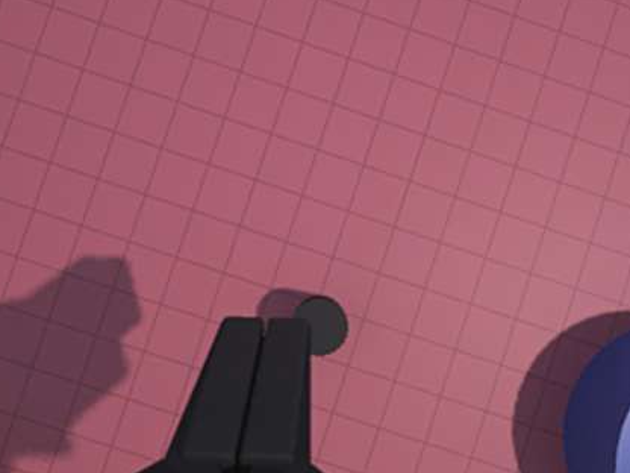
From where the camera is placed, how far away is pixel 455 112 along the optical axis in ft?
0.88

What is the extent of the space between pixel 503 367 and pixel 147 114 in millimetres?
177

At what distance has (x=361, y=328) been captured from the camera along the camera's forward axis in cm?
26.4

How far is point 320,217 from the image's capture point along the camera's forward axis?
10.48 inches

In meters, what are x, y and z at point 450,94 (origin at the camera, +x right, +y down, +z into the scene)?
(0.056, -0.058, 0.269)

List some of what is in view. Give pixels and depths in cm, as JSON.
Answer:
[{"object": "cap", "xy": [324, 323], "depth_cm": 23.4}]

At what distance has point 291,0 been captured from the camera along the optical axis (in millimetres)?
271

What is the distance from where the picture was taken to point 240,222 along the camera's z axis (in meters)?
0.27

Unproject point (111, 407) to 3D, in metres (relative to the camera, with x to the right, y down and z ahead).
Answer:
(-0.081, 0.068, 0.263)

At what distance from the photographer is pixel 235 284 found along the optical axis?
0.869 feet

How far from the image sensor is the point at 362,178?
0.27 m

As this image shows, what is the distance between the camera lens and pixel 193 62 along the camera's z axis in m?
0.27
